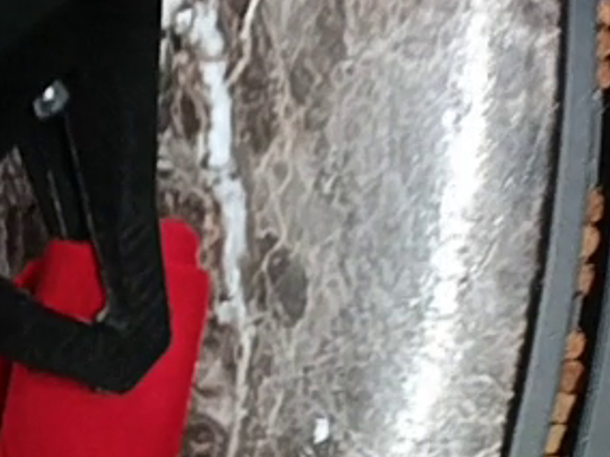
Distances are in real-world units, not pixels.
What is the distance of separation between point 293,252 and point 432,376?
0.041 m

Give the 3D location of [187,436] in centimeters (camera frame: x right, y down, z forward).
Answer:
(-2.4, 4.5, 15.3)

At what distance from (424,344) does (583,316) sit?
0.040 m

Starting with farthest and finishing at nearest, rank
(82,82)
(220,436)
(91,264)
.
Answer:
(220,436), (91,264), (82,82)

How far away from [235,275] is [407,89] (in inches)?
2.27

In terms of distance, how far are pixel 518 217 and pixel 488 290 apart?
0.018 metres

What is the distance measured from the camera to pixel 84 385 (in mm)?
125

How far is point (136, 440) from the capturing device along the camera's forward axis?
127 millimetres

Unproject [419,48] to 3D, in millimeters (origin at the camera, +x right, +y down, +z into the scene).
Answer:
(28, -42, 169)

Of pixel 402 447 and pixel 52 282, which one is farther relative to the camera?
pixel 402 447

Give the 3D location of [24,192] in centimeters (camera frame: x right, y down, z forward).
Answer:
(-6.2, -0.8, 15.5)

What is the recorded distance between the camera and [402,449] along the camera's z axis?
0.517ft

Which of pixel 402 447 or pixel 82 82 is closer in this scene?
pixel 82 82

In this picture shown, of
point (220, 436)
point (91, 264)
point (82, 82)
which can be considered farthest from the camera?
point (220, 436)

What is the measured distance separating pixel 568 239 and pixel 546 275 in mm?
10

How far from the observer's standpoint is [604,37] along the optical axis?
176 millimetres

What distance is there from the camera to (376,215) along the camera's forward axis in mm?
163

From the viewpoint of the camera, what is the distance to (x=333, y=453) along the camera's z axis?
156 millimetres

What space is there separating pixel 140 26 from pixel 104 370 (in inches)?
2.36

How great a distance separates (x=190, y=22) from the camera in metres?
0.164

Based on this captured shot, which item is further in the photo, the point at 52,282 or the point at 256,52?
the point at 256,52

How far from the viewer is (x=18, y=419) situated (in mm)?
128

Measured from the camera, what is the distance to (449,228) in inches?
6.47
